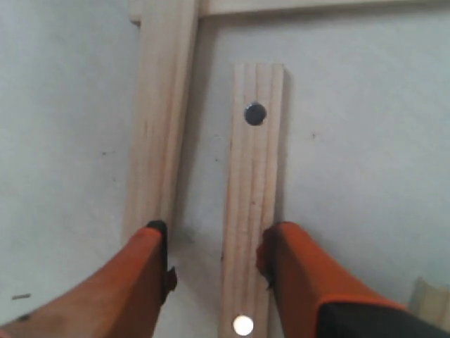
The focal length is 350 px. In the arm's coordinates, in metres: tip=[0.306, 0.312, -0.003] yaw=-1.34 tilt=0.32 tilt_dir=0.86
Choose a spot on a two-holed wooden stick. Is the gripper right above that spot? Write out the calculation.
Two-holed wooden stick: pixel (253, 176)
Where the gripper would land: (223, 245)
Error right in the image: about 0.010 m
Error up in the image: about 0.024 m
Image right, in the arm's axes = (cos(yaw), sin(yaw)) = (cos(-1.34), sin(-1.34)) = (0.229, -0.973)
Image up, in the arm's axes = (-sin(yaw), cos(yaw)) = (0.973, 0.229)
Move = error right * image right + error up * image up = 0.010 * (0.229, -0.973) + 0.024 * (0.973, 0.229) = (0.026, -0.004) m
Target = tip + move = (0.306, 0.312) + (0.026, -0.004) = (0.332, 0.308) m
Distance to move = sqrt(0.026^2 + (-0.004)^2) = 0.026 m
Lined up (within 0.02 m)? 0.026 >= 0.02, so no
